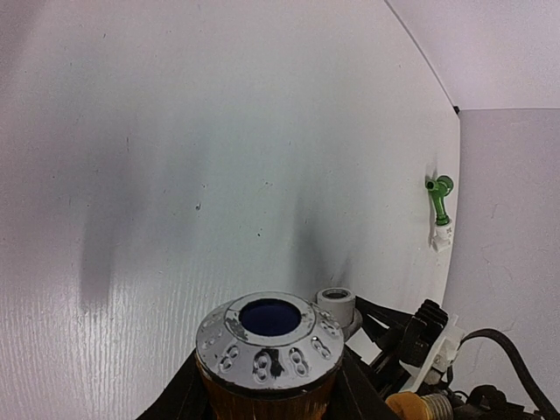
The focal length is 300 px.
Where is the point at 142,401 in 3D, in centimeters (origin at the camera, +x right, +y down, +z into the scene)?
(-9.1, 13.7, 16.3)

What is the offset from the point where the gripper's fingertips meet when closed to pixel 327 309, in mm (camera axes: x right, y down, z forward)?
(52, 47, 174)

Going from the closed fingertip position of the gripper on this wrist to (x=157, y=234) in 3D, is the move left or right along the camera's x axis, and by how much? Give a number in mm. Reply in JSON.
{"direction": "left", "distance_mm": 70}

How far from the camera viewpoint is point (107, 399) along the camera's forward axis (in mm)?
145

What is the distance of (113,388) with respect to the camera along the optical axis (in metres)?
0.15

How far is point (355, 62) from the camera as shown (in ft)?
1.04

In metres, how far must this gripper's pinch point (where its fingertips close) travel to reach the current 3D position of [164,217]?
0.11

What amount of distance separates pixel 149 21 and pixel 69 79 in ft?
0.21

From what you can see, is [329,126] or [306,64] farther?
[329,126]

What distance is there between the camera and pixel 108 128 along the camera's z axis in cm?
14.6

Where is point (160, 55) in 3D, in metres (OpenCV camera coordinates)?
(-0.070, -0.094, 0.163)

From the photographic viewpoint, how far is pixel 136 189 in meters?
0.16

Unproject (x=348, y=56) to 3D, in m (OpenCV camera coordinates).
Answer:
(0.087, -0.170, 0.305)

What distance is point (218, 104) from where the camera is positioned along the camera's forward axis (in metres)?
0.20

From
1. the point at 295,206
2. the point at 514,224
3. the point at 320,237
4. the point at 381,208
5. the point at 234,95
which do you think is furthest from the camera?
the point at 514,224

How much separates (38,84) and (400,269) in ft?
1.61

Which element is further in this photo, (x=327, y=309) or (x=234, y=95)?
(x=327, y=309)

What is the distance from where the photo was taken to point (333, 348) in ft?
0.22

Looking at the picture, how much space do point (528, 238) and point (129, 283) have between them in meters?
0.87

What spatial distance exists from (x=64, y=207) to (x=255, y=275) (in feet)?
0.48

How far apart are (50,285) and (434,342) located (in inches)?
9.92

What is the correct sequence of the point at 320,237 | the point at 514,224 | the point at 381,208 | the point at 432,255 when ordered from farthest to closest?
the point at 514,224
the point at 432,255
the point at 381,208
the point at 320,237

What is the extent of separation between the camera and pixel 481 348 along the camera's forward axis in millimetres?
618

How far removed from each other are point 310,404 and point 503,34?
0.68 metres

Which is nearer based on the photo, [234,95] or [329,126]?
[234,95]

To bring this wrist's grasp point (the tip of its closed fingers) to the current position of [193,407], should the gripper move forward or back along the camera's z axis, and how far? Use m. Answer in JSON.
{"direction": "back", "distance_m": 0.029}

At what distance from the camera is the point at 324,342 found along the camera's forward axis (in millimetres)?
67
